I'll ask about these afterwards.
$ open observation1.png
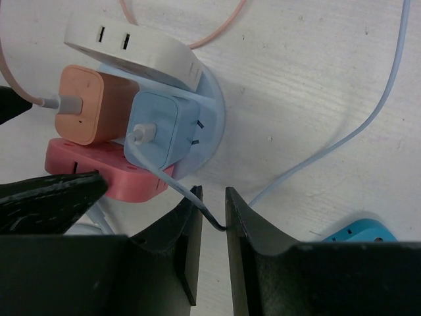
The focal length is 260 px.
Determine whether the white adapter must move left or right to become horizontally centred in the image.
Right
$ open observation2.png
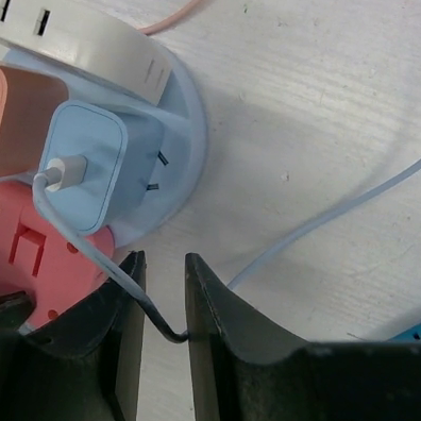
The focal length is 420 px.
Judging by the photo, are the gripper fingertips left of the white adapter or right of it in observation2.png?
Right
